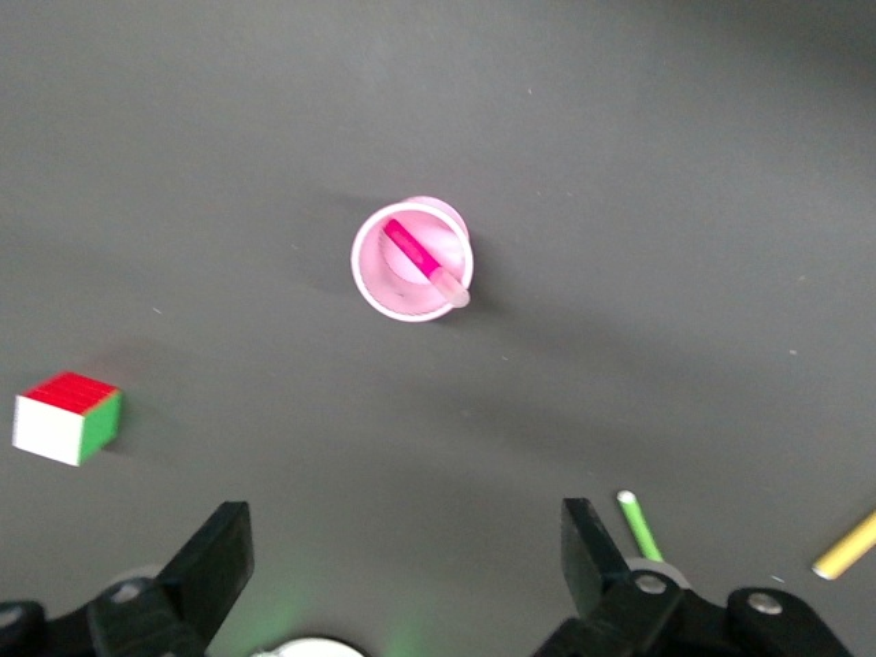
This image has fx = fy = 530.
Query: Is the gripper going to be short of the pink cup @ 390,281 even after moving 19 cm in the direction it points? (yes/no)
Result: yes
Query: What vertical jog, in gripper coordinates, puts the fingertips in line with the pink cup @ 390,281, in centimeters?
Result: up by 8.2 cm
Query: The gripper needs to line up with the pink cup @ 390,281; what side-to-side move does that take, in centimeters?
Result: left by 3.5 cm
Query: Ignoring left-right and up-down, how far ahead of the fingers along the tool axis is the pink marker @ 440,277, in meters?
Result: 0.287 m
